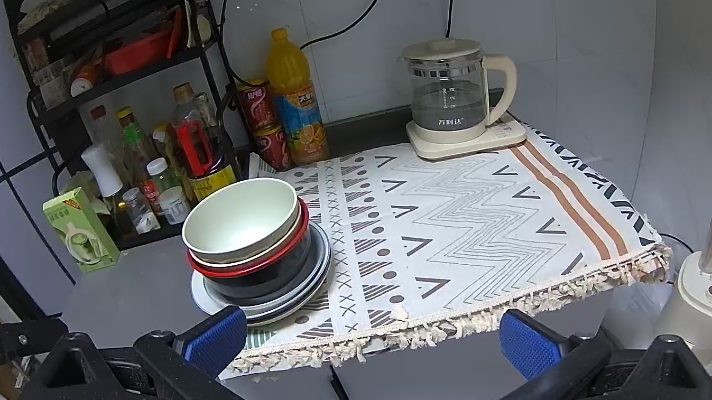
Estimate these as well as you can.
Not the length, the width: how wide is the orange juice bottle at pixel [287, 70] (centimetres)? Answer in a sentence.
In reality, the orange juice bottle at pixel [287, 70] is 7.8 centimetres wide.
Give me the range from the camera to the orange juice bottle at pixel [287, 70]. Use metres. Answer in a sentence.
Looking through the camera, the orange juice bottle at pixel [287, 70] is about 0.686 metres away.
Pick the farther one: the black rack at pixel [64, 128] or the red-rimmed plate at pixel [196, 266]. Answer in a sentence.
From the camera's viewpoint, the farther of the black rack at pixel [64, 128] and the red-rimmed plate at pixel [196, 266] is the black rack.
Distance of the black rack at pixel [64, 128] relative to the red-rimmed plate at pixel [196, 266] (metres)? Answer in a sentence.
A straight line from the red-rimmed plate at pixel [196, 266] to the black rack at pixel [64, 128] would be 0.576 metres long.
